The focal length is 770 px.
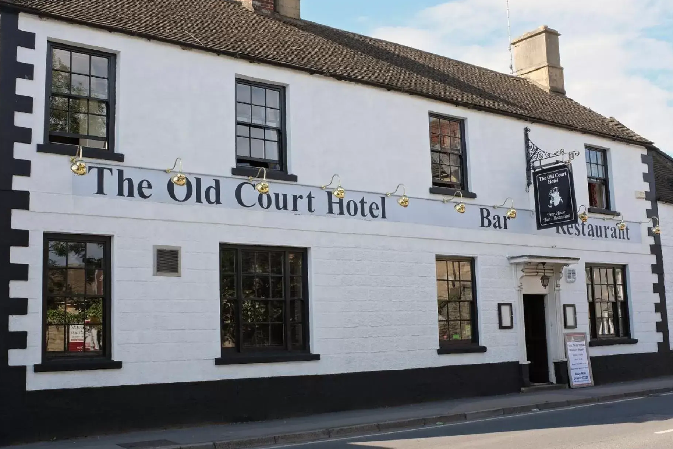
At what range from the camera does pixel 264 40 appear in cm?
1567

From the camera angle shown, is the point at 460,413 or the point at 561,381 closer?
the point at 460,413

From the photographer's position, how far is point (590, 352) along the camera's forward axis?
19412 mm

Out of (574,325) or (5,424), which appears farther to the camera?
(574,325)

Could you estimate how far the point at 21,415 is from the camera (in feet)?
36.5

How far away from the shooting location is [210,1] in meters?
17.2

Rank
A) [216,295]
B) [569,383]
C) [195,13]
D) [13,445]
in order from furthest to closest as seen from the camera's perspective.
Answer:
[569,383] > [195,13] > [216,295] > [13,445]

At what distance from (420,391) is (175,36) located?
8520mm

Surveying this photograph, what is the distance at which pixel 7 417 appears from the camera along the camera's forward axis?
11019mm

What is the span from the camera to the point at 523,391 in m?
17.8

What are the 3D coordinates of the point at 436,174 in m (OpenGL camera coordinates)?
(2.25, 1.13, -17.25)

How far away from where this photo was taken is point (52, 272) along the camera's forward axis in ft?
39.1

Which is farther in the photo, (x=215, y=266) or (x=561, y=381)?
(x=561, y=381)

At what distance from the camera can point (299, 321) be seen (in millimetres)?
14475

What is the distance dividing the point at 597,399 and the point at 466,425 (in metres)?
4.91

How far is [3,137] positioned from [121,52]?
252 cm

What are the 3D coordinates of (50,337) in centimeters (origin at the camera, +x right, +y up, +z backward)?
(-441, -174, -1177)

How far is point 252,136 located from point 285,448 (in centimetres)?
604

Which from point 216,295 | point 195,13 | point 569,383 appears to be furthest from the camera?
point 569,383

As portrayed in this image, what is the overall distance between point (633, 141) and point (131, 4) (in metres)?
14.5

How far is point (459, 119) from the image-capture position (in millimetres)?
17903

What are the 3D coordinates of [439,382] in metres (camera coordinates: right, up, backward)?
(2.18, -3.34, -16.24)

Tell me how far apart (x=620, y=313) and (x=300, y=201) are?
35.4ft
